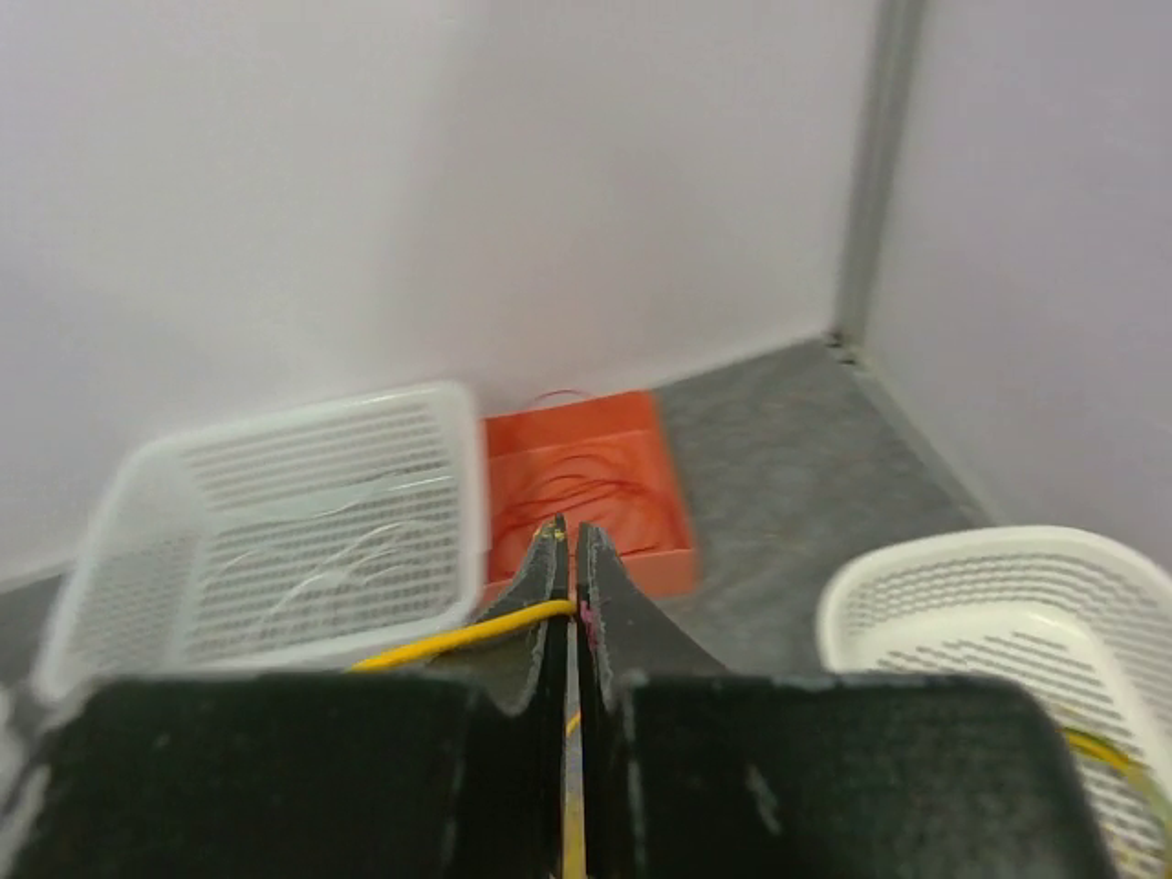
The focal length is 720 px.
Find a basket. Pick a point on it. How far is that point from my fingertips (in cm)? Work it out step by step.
Where the fingertips would meet: pixel (573, 541), depth ≈ 14.9 cm
Basket: pixel (315, 535), depth ≈ 71.1 cm
Ahead = object depth - fingertip depth = 71.1 - 14.9 = 56.2 cm
Right of the fingertips ≈ -26.4 cm
Down from the fingertips ≈ 7.3 cm
Distance = √(ahead² + right² + down²) = √(56.2² + (-26.4)² + 7.3²) = 62.5 cm
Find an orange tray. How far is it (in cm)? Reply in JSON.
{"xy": [605, 438], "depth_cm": 74.1}
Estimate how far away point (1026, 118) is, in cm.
50.0
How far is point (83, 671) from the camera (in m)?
0.557
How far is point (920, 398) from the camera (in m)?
0.731
